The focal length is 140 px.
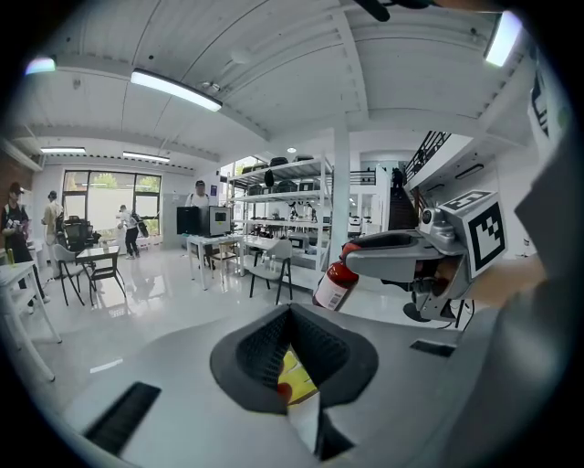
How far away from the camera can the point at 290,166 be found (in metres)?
1.893

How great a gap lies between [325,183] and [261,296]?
181.2 centimetres

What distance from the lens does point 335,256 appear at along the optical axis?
7.129 ft

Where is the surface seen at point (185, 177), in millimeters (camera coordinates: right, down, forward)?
(-4034, -2117, 4272)

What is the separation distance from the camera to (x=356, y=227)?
6.738 metres

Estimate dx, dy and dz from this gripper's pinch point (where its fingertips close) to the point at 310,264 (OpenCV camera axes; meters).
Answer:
(0.395, 0.614, 2.766)

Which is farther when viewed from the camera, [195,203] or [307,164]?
[195,203]

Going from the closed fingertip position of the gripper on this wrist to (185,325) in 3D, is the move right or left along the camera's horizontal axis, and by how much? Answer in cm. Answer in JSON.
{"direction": "left", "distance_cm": 114.1}

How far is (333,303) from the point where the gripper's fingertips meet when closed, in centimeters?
9.1

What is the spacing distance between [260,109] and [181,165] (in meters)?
4.105

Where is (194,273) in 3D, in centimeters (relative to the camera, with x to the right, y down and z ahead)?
(-190.8, 79.6, 233.0)

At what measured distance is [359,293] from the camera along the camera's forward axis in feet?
6.397

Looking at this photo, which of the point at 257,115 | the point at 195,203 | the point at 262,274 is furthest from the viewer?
the point at 195,203

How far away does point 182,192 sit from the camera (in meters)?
4.195

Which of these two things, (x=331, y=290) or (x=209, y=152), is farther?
(x=209, y=152)

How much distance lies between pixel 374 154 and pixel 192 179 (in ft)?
33.792

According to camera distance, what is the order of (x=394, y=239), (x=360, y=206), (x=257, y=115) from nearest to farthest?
(x=394, y=239) < (x=257, y=115) < (x=360, y=206)

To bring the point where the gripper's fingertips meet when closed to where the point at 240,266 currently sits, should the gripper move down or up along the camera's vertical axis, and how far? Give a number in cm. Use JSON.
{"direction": "down", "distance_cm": 56.7}

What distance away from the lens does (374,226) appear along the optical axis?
4188mm

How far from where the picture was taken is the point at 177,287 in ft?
5.787

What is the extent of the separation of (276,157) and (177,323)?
2694mm

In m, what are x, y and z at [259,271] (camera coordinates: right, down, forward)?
(-0.396, 0.476, 1.638)

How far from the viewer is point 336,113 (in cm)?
187.2

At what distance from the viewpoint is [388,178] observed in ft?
10.535

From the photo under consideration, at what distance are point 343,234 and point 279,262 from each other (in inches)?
42.40

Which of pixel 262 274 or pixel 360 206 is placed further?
pixel 360 206

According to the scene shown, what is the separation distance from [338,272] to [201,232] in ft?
7.919
